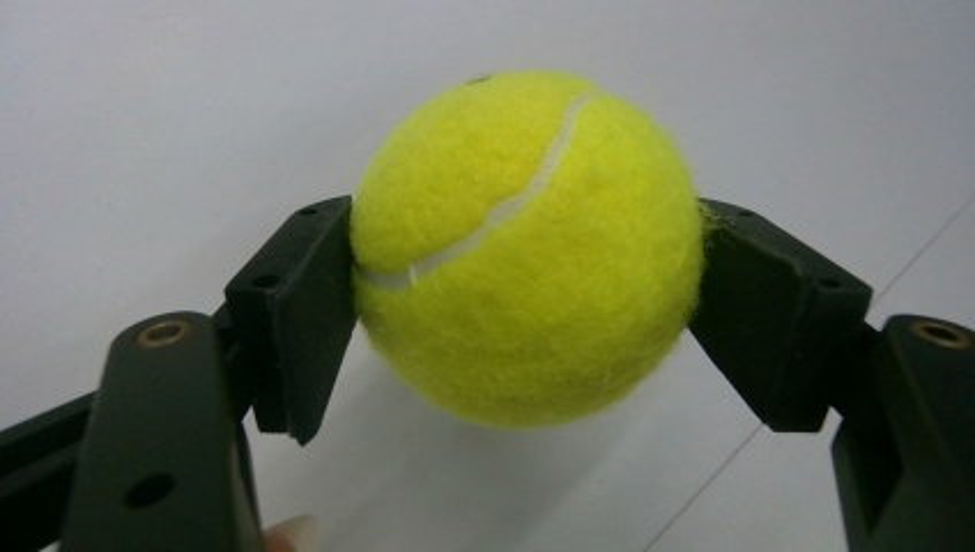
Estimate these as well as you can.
Say the depth of the yellow-green tennis ball. (Unit: meters) Answer in a sentence.
Its depth is about 0.064 m.
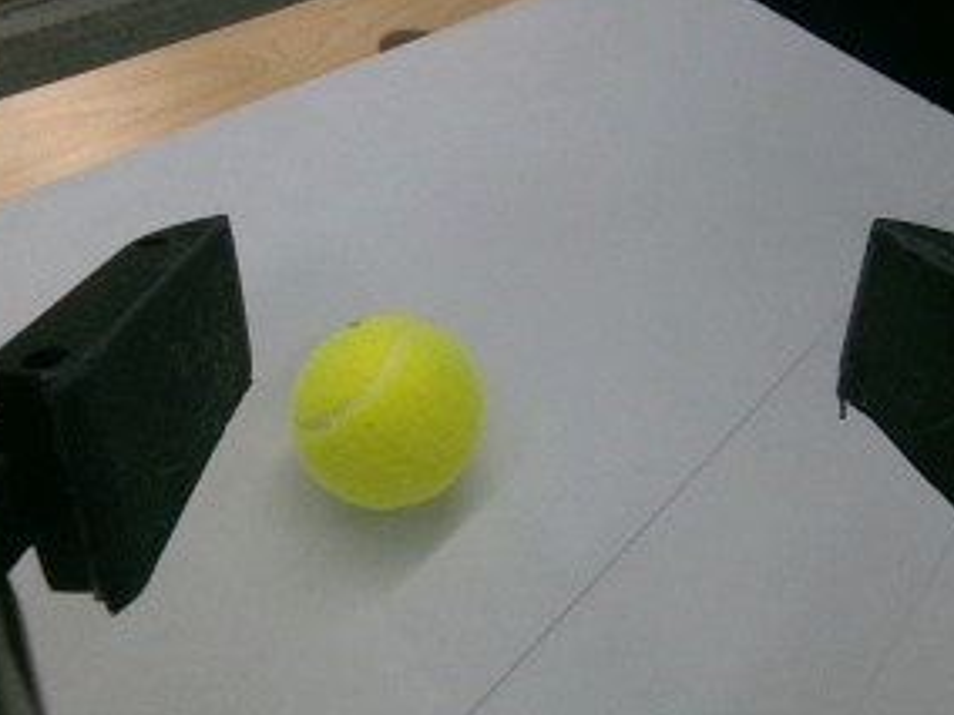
Say the depth of the yellow-green tennis ball. (Unit: meters) Answer in a sentence.
Its depth is about 0.229 m.
